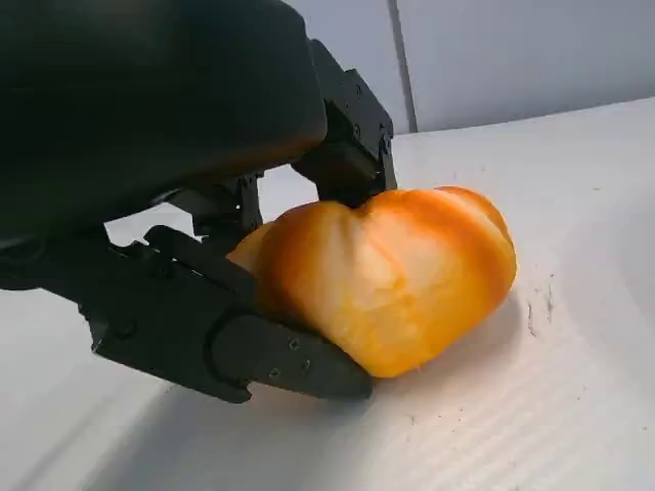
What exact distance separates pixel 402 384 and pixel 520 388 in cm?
3.8

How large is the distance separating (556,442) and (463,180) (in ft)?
0.766

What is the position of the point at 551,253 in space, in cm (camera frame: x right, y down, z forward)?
(10.6, 0.3, 19.6)

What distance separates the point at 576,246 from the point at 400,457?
0.142 metres

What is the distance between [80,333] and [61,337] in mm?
12

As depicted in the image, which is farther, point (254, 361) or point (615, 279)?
point (615, 279)

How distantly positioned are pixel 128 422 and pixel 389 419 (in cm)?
10.3

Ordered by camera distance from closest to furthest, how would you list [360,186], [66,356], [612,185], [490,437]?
[490,437], [360,186], [66,356], [612,185]

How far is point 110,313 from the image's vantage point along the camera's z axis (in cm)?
7.4

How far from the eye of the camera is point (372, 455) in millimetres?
118

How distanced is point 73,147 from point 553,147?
36.8 cm

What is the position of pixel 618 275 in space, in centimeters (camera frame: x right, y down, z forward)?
(12.0, 1.2, 16.8)

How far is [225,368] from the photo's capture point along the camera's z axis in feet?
0.291

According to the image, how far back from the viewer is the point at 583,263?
0.182m

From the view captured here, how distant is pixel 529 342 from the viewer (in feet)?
0.478

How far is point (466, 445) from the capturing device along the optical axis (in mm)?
114

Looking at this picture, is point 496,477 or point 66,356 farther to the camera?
point 66,356

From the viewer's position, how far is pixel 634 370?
124 millimetres

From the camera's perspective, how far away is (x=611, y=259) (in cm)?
18.0

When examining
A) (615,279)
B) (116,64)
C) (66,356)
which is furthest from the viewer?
(66,356)

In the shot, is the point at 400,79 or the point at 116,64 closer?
the point at 116,64

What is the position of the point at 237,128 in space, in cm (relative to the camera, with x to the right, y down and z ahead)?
(-1.6, -2.1, 7.0)

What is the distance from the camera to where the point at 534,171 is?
30.0 cm
